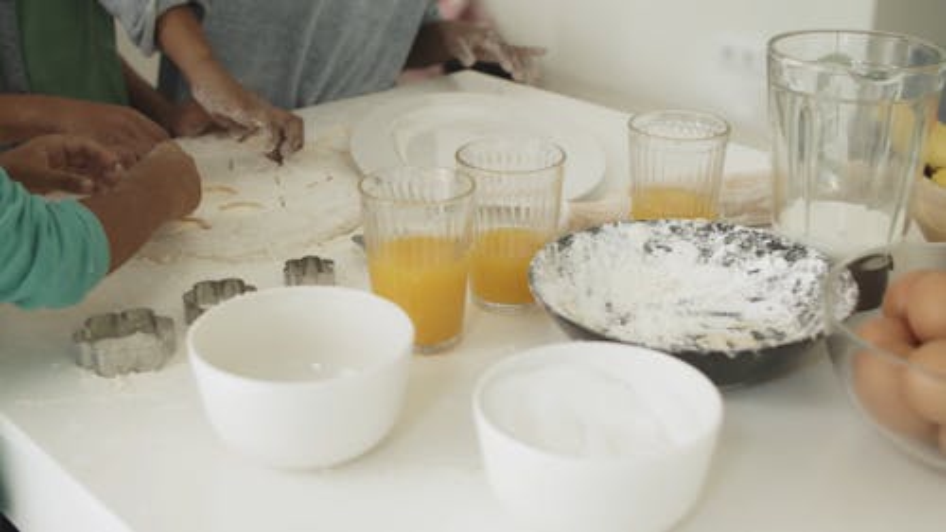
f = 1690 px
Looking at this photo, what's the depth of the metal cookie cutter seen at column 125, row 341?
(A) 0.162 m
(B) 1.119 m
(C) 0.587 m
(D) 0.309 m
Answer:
B
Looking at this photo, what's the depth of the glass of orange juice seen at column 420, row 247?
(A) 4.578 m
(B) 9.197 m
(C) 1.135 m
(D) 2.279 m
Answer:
C
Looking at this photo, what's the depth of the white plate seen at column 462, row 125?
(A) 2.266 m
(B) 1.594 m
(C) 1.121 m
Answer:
B
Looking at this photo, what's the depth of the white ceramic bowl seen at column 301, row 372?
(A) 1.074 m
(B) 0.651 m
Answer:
A
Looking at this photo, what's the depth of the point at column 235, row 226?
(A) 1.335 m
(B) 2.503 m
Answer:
A
